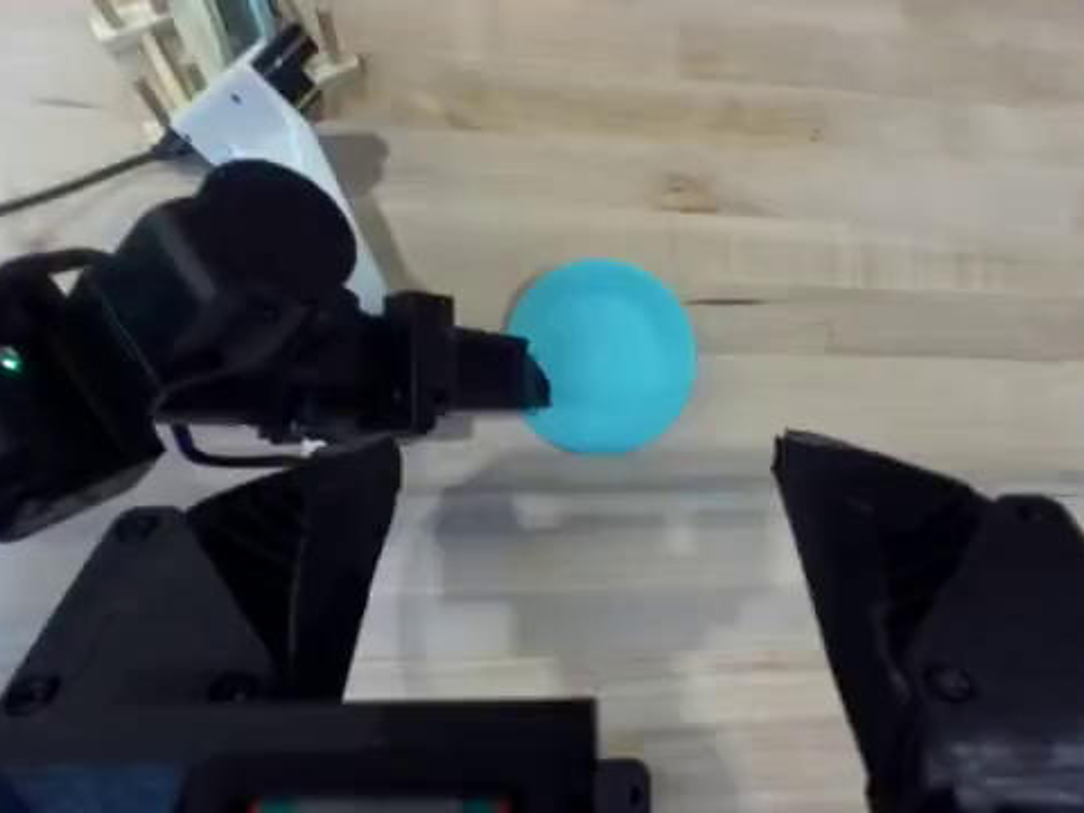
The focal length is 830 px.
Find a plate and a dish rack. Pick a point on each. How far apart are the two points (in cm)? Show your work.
Plate: pixel (613, 357), depth: about 50.4 cm
Dish rack: pixel (188, 41), depth: about 47.7 cm
Difference in the image plane: about 30.6 cm
Depth difference = 50.4 - 47.7 = 2.7 cm
Distance = sqrt(difference in the image plane^2 + depth difference^2) = sqrt(30.6^2 + 2.7^2) = 30.7 cm
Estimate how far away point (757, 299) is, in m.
0.531
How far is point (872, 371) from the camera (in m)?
0.538
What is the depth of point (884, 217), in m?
0.553
